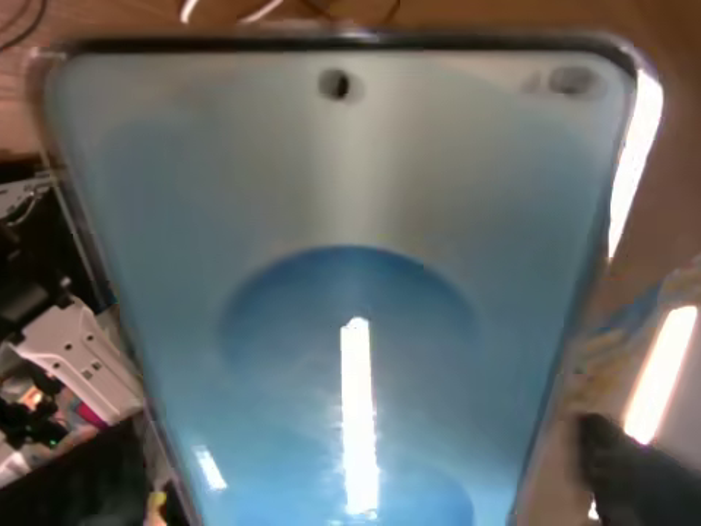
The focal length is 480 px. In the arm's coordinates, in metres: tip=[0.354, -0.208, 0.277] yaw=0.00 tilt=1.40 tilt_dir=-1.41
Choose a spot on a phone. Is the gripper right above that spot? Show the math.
Phone: pixel (346, 250)
Going straight down, the gripper lands at: (369, 427)
Error right in the picture ≈ 0.023 m (measured parallel to the ground, though from here the point appears left of the landing spot)
Error up in the picture ≈ 0.011 m
Picture right, in the arm's axes = (cos(yaw), sin(yaw)) = (cos(0.00), sin(0.00)) = (1.000, 0.000)
Picture up, in the arm's axes = (-sin(yaw), cos(yaw)) = (0.000, 1.000)
Move = error right * picture right + error up * picture up = 0.023 * (1.000, 0.000) + 0.011 * (0.000, 1.000) = (0.023, 0.011) m
New position = tip + move = (0.354, -0.208) + (0.023, 0.011) = (0.377, -0.197) m
Distance to move = sqrt(0.023^2 + 0.011^2) = 0.025 m
Lined up (within 0.02 m)? 0.025 >= 0.02, so no
